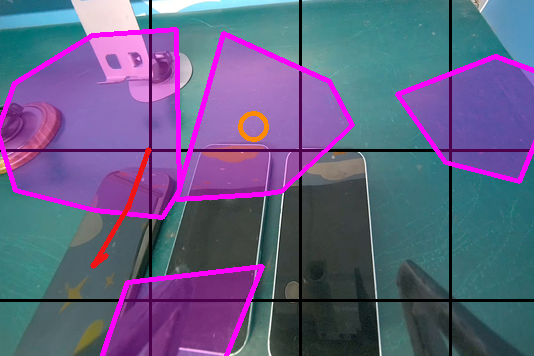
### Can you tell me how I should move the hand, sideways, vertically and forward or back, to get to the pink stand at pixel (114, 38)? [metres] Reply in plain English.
Go 0.180 m left, 0.091 m up and 0.183 m forward.

